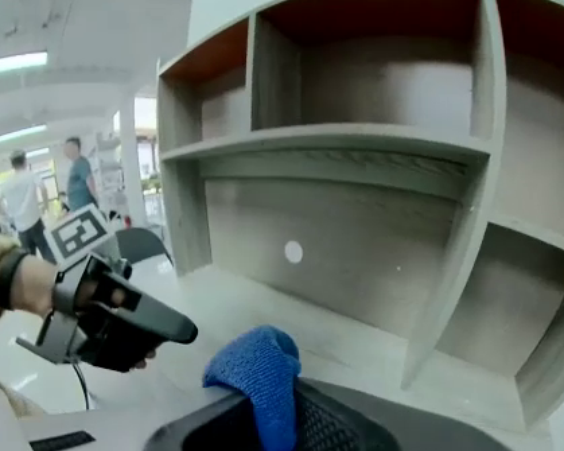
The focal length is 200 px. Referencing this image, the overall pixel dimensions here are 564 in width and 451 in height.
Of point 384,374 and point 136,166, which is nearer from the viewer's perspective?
point 384,374

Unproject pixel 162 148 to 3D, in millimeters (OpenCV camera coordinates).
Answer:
(-300, -207, 479)

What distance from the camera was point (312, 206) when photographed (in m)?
0.42

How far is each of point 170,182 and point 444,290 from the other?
2.053 ft

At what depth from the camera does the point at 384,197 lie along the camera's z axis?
33.8 centimetres

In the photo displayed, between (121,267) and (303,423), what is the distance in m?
0.26

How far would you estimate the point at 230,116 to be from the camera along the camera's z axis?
50.1 centimetres

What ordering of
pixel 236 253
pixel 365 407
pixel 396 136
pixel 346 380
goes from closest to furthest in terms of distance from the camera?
pixel 365 407
pixel 396 136
pixel 346 380
pixel 236 253

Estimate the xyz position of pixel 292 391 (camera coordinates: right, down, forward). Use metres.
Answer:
(0.006, 0.078, 0.076)

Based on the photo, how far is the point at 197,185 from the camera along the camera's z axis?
0.58m

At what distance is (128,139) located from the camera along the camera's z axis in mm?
3187

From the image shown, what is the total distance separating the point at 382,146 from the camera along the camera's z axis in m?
0.27

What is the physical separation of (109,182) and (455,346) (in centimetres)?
492.4

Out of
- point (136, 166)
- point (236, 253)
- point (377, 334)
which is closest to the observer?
point (377, 334)

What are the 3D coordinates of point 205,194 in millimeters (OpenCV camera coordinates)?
(-234, -100, 614)

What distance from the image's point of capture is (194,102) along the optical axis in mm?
530

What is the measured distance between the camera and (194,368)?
260 mm

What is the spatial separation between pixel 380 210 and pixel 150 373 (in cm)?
48.8

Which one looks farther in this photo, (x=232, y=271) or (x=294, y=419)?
(x=232, y=271)

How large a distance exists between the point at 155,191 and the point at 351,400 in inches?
178.48

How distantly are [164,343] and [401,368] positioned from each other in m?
0.44

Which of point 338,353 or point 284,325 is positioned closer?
point 338,353

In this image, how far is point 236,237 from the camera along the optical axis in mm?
574
